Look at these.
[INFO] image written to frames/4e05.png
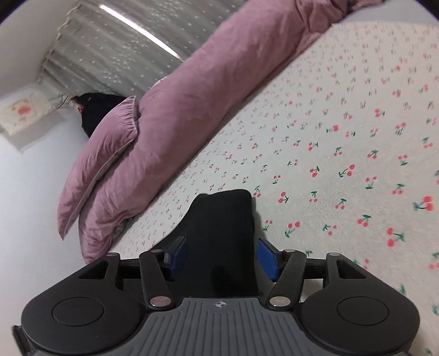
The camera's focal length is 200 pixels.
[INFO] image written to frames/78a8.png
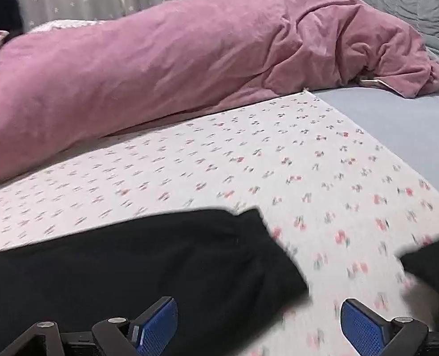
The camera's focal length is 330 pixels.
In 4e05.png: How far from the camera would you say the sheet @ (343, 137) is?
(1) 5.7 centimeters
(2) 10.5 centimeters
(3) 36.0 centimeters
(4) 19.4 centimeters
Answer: (4) 19.4 centimeters
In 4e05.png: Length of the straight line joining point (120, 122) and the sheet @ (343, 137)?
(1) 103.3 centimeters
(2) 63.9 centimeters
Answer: (2) 63.9 centimeters
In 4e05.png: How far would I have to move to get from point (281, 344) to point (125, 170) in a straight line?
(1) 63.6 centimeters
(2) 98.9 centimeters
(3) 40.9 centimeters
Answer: (1) 63.6 centimeters
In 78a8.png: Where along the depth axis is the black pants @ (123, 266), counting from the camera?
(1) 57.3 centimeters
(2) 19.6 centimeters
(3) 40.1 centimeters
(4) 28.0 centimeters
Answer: (4) 28.0 centimeters
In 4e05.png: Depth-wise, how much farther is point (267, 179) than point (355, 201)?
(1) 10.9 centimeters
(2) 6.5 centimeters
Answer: (1) 10.9 centimeters
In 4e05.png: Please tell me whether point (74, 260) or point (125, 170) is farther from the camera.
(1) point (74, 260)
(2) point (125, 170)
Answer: (1) point (74, 260)
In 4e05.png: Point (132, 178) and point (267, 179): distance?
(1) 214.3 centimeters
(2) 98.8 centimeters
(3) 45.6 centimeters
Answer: (3) 45.6 centimeters
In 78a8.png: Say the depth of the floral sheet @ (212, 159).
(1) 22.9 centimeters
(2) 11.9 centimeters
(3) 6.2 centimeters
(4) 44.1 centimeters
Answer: (4) 44.1 centimeters
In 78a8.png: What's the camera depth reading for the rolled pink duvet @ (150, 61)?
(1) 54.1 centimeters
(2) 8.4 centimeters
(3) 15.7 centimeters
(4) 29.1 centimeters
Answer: (1) 54.1 centimeters
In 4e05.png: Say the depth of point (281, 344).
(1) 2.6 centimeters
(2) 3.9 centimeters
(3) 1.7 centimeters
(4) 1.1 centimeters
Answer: (2) 3.9 centimeters
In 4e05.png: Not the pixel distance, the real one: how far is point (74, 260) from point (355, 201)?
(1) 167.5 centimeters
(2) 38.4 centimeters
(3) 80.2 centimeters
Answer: (1) 167.5 centimeters
